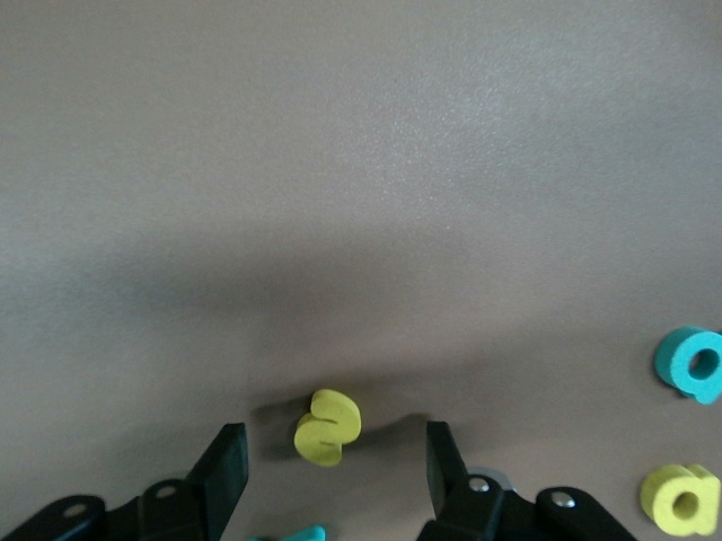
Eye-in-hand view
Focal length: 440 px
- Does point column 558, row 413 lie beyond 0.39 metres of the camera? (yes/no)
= no
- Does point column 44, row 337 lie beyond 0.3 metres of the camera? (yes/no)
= no
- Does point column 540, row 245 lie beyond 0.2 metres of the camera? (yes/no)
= no
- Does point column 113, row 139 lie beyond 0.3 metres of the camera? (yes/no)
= no
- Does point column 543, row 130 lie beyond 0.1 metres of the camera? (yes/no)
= yes
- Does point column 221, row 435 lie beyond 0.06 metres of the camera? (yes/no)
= yes
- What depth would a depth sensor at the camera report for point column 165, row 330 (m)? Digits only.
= 0.153
